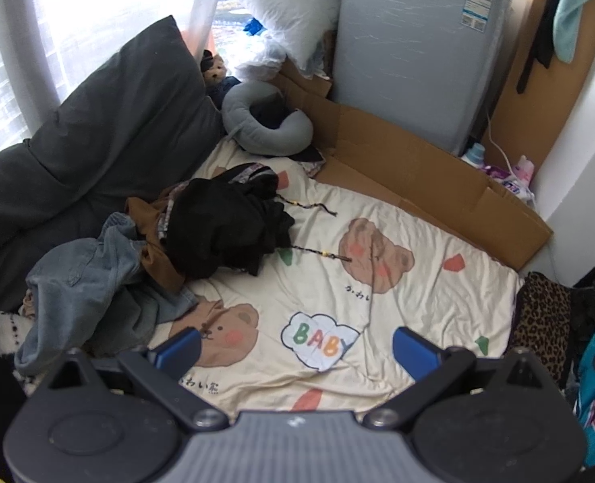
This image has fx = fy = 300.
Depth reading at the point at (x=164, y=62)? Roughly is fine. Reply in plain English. The point at (x=164, y=62) appears at a camera distance of 24 in.
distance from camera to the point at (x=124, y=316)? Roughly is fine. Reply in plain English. The z-distance from the camera to the point at (x=124, y=316) is 21 in.
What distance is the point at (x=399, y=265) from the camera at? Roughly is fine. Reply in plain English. The point at (x=399, y=265) has a depth from the camera of 28 in.
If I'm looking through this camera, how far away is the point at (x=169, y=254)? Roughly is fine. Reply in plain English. The distance between the lens and the point at (x=169, y=254) is 23 in.
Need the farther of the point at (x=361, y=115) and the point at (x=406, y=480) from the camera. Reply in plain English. Between the point at (x=406, y=480) and the point at (x=361, y=115), the one that lies farther from the camera is the point at (x=361, y=115).
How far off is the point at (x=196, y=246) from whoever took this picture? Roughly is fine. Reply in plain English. The point at (x=196, y=246) is at a depth of 23 in.
